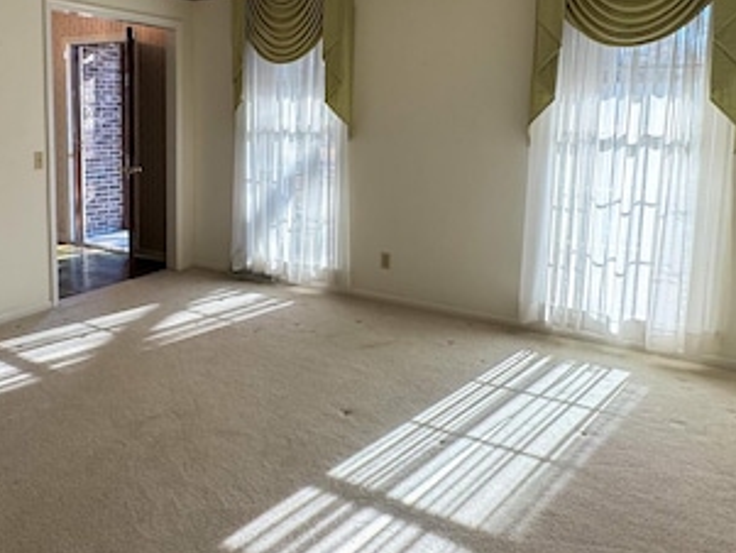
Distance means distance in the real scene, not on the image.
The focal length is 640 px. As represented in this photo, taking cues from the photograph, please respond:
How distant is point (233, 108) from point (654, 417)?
134 inches

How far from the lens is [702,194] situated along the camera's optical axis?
368 centimetres

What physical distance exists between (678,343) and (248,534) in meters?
2.74

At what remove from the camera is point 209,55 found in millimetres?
4895

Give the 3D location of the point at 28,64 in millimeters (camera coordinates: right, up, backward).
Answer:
(-2149, 1327, -3583)

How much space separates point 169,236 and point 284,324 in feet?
5.88

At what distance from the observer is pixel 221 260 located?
5.32 metres

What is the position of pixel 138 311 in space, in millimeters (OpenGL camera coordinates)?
(-1567, -228, -4168)

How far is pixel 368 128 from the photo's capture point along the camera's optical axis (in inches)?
175

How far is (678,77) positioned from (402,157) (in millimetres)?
1628

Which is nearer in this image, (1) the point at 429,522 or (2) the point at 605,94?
(1) the point at 429,522

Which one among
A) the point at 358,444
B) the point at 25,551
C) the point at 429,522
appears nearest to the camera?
the point at 25,551

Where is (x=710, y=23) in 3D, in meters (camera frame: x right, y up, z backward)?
(1.69, 1.31, -3.45)

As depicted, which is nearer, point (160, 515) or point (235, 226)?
point (160, 515)

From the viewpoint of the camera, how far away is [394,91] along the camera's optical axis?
14.1ft

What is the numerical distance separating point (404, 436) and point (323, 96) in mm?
2583

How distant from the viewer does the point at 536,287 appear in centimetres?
418

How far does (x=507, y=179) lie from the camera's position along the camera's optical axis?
13.6ft

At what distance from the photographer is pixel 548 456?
111 inches

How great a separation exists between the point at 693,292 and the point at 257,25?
324cm

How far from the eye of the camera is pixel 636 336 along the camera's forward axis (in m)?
4.03

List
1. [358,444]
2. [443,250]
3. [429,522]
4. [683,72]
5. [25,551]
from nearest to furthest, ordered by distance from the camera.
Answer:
[25,551] → [429,522] → [358,444] → [683,72] → [443,250]

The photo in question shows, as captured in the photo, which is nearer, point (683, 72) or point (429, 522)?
point (429, 522)
